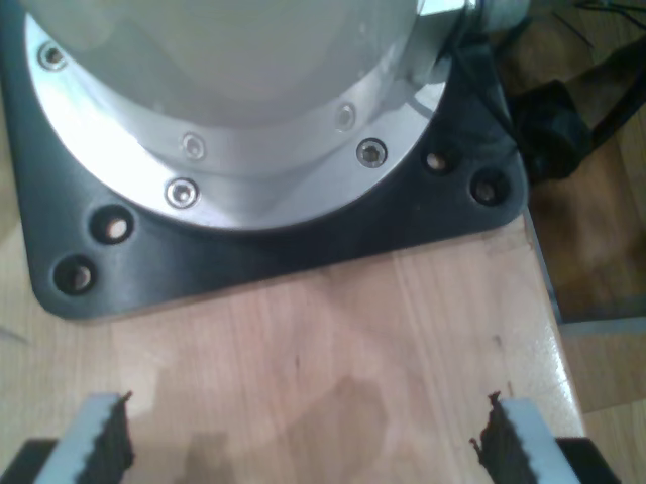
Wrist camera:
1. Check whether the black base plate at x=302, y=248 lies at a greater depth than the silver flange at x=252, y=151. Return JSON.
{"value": true}
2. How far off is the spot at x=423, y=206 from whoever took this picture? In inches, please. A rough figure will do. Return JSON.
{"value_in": 7}
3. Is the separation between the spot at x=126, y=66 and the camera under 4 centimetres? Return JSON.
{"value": false}
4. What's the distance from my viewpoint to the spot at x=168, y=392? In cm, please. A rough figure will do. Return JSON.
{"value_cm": 18}
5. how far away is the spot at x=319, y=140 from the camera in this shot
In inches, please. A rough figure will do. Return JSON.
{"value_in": 5}
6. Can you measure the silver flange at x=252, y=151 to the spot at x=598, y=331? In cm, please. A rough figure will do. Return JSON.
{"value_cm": 57}
